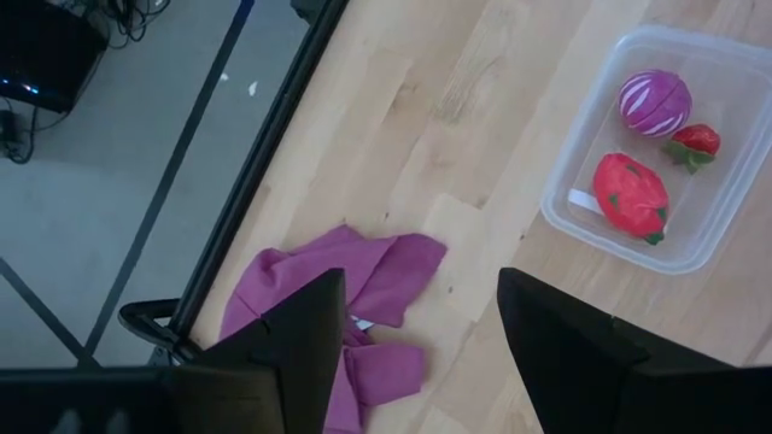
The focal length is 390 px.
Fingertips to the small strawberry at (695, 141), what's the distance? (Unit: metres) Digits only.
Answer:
0.310
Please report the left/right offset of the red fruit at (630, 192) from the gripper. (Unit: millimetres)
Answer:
right by 174
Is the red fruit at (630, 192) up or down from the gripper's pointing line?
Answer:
down
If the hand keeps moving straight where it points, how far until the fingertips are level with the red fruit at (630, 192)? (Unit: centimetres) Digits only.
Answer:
19.1
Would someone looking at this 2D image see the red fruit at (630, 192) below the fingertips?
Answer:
no
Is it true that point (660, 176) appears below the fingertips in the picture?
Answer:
no
